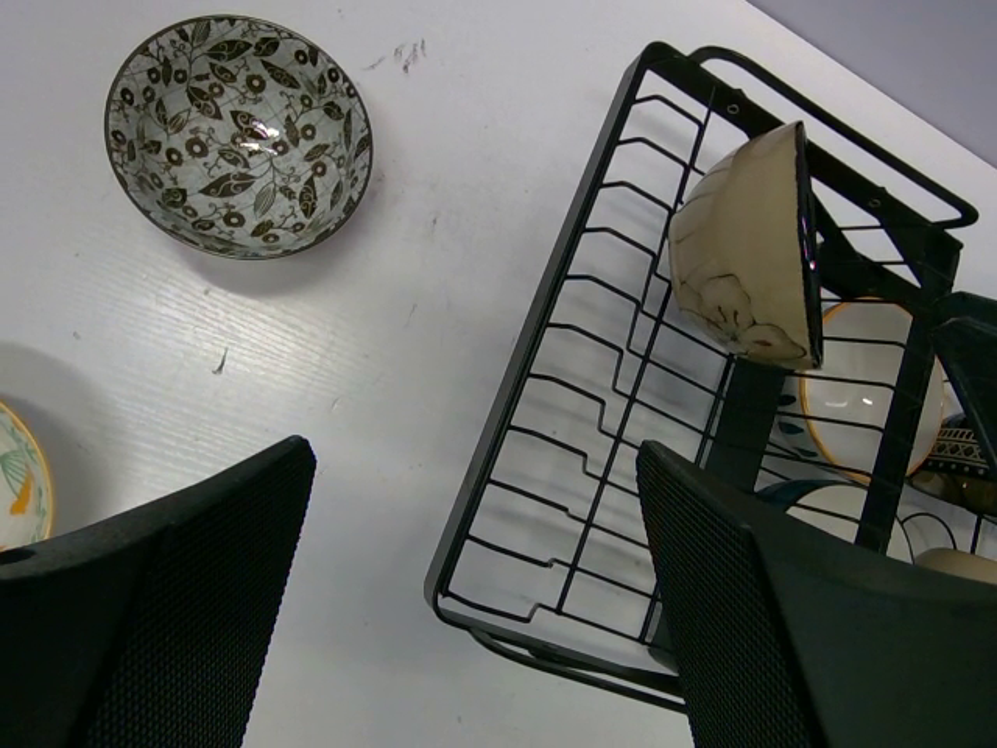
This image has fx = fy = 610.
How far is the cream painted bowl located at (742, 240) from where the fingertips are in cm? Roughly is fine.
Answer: 16 cm
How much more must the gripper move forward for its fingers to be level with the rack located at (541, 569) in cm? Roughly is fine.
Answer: 7 cm
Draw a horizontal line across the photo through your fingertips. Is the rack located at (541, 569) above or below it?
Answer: below
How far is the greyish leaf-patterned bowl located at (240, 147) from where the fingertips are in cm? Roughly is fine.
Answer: 26 cm
